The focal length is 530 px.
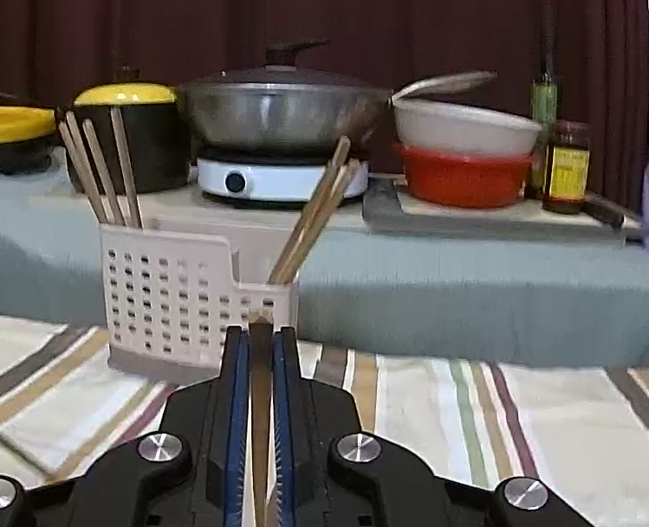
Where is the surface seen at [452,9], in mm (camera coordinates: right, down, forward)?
(282, -522, 1009)

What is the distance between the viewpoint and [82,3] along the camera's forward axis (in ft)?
3.486

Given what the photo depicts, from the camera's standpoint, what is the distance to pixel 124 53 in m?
1.130

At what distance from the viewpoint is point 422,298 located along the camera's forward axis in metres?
0.608

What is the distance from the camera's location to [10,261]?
0.670 m

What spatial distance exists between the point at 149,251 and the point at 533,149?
1.739 feet

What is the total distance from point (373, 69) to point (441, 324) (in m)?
0.659

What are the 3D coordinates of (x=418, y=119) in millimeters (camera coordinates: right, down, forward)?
(127, -189, 688)

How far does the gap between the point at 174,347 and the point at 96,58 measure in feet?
3.082

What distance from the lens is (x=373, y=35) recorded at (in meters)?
1.043

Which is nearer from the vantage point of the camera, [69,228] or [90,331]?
[90,331]

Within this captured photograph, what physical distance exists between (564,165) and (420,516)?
2.400ft

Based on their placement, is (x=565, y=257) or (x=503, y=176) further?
(x=503, y=176)

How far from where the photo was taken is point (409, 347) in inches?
24.57

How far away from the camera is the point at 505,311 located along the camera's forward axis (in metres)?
0.601

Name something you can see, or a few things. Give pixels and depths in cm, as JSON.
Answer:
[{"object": "white perforated utensil holder", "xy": [188, 299], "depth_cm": 46.5}]

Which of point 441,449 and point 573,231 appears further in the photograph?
point 573,231

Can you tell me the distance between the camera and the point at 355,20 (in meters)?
1.028
